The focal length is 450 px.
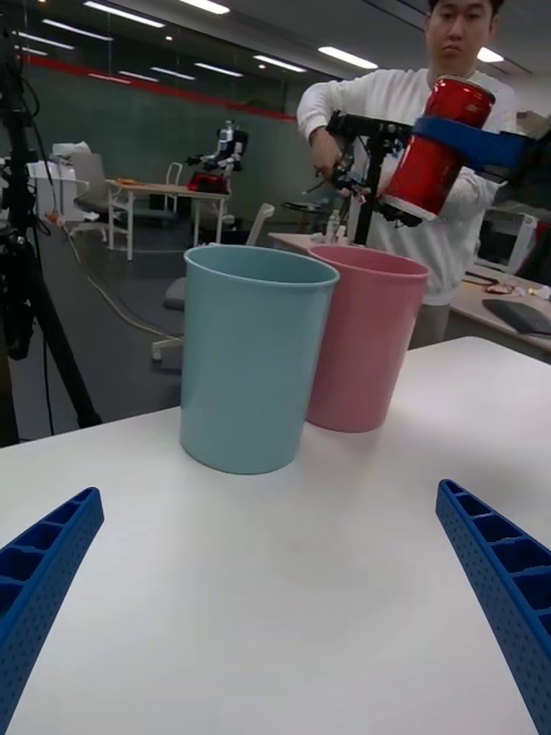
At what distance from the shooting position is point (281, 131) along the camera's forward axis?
17.697ft

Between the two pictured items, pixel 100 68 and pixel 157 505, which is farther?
pixel 100 68

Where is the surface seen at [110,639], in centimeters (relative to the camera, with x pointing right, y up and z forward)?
(-10.3, -17.0, 28.2)

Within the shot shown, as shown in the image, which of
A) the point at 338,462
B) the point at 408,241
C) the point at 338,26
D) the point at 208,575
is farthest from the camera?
the point at 338,26

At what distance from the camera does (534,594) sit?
109 mm

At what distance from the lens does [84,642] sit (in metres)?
0.277

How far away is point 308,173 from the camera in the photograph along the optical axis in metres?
5.555

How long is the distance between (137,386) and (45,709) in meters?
1.931

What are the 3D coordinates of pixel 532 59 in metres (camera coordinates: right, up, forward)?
(2.573, 3.097, 4.457)

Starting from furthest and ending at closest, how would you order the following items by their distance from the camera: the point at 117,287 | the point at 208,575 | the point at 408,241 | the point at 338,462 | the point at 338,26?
the point at 338,26 > the point at 117,287 > the point at 408,241 > the point at 338,462 > the point at 208,575

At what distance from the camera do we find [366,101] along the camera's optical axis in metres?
1.098

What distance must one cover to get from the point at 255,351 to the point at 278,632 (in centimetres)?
21.2

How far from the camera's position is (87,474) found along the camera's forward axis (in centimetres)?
41.2

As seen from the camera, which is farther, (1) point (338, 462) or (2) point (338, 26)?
(2) point (338, 26)

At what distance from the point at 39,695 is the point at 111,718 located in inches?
1.66

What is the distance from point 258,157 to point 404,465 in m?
5.459

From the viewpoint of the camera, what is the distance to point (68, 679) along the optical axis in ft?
0.844

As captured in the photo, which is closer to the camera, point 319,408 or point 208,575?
point 208,575

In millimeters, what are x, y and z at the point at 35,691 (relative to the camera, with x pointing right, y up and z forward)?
(-133, -179, 248)

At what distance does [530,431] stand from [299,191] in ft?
17.625

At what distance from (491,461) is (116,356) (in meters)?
2.116

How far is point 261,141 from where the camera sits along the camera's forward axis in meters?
5.273

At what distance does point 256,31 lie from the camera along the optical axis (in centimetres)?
462.1
